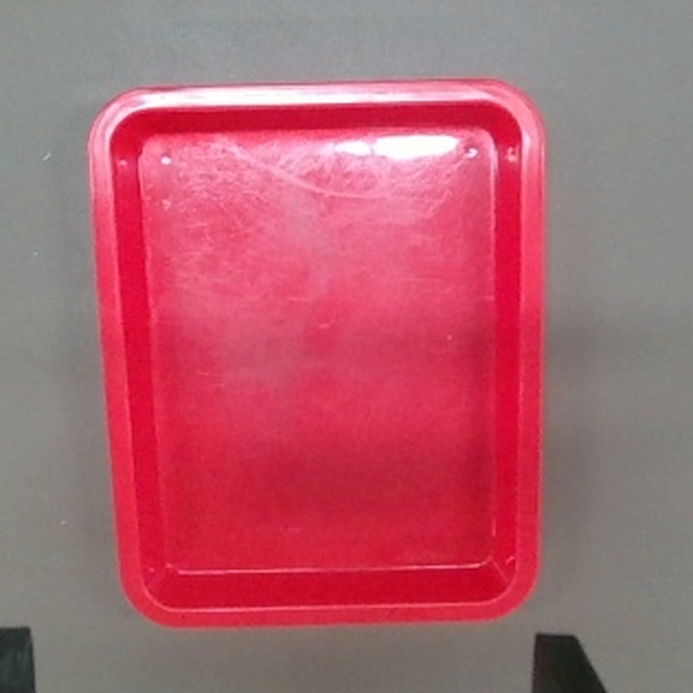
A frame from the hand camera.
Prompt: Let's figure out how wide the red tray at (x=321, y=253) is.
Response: 261 mm.

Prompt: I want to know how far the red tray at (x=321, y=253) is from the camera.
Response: 529 mm.

